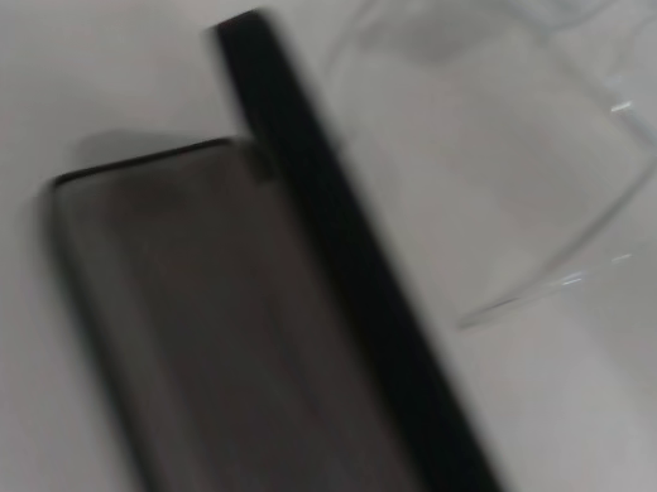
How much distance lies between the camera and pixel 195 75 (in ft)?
0.914

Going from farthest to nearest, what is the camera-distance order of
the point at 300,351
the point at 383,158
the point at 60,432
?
the point at 383,158 → the point at 300,351 → the point at 60,432

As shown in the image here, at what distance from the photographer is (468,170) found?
0.303m

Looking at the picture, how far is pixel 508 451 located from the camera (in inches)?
10.12

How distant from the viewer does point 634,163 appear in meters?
0.337

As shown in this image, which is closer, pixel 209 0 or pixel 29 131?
pixel 29 131

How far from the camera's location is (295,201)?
267mm

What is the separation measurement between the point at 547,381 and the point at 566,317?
2.9 cm

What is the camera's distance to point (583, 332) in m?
0.289

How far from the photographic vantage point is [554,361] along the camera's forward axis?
0.278 m

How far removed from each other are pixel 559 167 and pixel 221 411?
0.581 feet

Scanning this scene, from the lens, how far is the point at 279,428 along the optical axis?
232 mm

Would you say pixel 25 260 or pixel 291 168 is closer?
pixel 25 260

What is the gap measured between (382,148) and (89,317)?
12.6cm

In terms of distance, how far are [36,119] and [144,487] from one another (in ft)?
0.399

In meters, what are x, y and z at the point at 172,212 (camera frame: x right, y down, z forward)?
(-0.051, -0.011, 0.250)

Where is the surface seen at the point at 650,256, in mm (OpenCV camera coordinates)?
(131, 4, 316)

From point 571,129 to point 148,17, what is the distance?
0.588 ft

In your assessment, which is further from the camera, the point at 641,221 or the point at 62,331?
the point at 641,221

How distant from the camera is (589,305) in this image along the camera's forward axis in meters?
0.295

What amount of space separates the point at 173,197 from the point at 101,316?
47 millimetres

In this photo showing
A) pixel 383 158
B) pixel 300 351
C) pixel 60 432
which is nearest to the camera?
pixel 60 432

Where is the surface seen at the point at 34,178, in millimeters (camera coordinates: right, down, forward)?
(-91, -21, 241)
